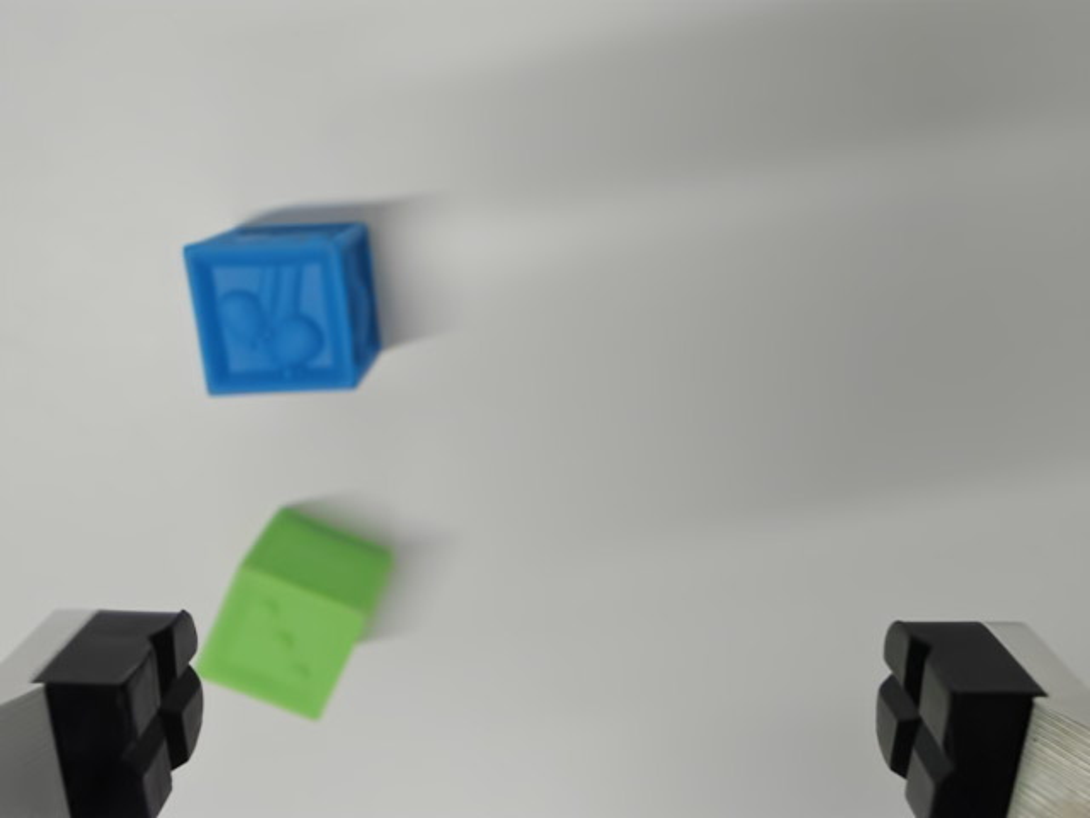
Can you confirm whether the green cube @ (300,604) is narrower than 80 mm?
yep
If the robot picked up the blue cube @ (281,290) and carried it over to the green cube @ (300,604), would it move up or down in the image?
down
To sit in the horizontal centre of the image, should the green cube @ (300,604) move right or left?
right
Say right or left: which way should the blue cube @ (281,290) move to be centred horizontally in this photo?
right
